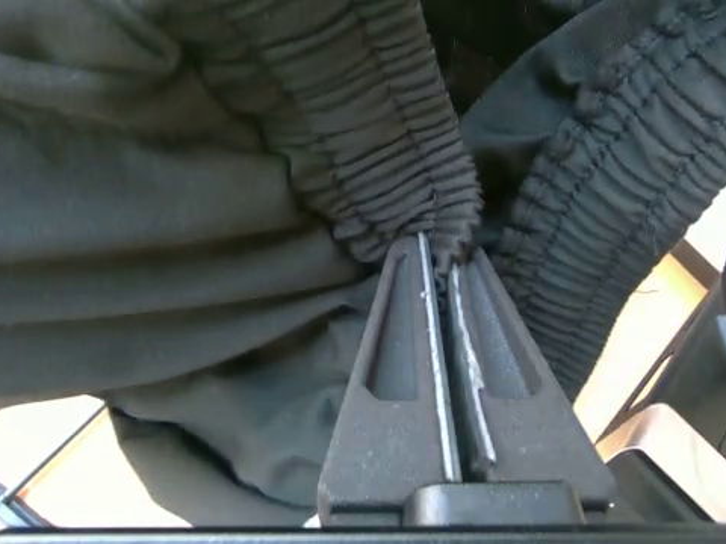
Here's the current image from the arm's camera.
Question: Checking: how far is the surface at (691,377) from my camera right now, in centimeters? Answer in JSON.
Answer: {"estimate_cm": 41.5}

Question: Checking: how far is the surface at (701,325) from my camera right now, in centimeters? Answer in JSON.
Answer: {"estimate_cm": 43.4}

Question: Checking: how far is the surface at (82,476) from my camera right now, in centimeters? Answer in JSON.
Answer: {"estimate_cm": 101.5}

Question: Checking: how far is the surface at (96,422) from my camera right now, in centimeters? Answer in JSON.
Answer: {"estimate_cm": 104.3}

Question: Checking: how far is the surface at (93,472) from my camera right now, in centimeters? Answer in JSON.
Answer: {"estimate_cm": 102.1}

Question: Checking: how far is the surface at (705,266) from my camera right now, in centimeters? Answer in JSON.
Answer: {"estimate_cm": 142.3}

